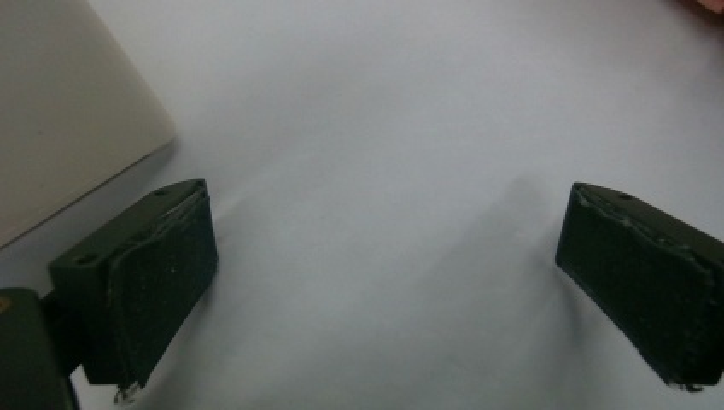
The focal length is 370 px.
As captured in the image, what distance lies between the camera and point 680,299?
61mm

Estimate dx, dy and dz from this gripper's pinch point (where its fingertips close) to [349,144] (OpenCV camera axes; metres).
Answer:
(-0.014, -0.020, 0.001)

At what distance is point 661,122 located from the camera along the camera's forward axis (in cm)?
12.3

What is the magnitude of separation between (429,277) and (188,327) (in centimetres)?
6.2

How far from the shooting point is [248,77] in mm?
120

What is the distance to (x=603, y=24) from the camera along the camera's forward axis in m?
0.139

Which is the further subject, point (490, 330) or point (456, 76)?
point (456, 76)

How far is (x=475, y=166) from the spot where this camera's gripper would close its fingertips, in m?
0.028

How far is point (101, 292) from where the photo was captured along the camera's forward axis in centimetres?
5.5

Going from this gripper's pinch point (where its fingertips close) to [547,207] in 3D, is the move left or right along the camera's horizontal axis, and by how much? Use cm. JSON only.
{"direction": "right", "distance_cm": 4.5}

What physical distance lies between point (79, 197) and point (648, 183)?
159 millimetres

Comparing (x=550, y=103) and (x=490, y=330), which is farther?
(x=550, y=103)

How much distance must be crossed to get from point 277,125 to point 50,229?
6.3 centimetres

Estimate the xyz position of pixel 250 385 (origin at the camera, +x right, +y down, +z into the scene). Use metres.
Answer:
(-0.026, 0.042, 0.086)

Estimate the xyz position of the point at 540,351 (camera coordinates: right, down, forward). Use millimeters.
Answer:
(45, 37, 94)

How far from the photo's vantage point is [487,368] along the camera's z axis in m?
0.092

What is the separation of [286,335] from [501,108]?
9.5 cm

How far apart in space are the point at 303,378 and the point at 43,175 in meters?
0.077

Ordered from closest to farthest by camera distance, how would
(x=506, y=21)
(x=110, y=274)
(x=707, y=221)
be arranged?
(x=110, y=274) → (x=707, y=221) → (x=506, y=21)

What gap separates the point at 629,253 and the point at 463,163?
5.2 cm

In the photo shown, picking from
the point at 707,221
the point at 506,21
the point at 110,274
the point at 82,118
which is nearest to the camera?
the point at 110,274

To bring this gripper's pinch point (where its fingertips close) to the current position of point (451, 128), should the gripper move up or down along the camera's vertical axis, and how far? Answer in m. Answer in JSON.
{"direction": "up", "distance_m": 0.026}

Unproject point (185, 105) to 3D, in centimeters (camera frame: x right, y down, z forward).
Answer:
(-5.5, -3.1, 11.5)

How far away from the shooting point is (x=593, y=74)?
12.9 centimetres

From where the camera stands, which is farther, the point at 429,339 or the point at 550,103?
the point at 550,103

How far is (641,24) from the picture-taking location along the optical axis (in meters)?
0.141

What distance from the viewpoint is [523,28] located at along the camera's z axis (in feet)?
0.445
